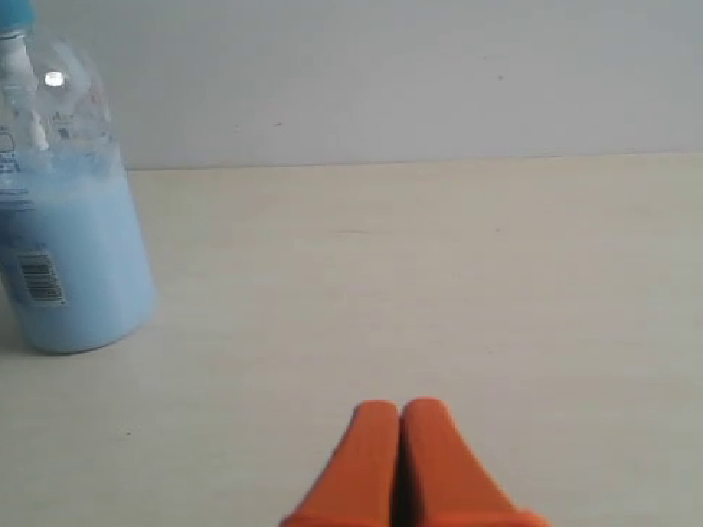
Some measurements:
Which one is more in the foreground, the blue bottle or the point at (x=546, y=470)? The point at (x=546, y=470) is closer.
